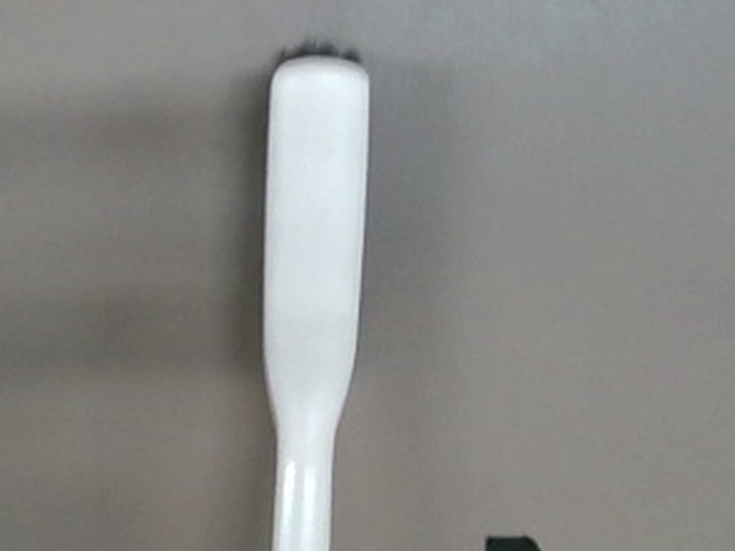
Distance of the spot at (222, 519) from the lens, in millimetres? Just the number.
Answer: 468
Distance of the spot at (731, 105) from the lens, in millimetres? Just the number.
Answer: 426
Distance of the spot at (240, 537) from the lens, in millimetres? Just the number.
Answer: 471
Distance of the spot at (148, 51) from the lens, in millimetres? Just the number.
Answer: 407
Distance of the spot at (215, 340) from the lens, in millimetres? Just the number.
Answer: 444
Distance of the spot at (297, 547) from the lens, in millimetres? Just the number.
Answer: 407
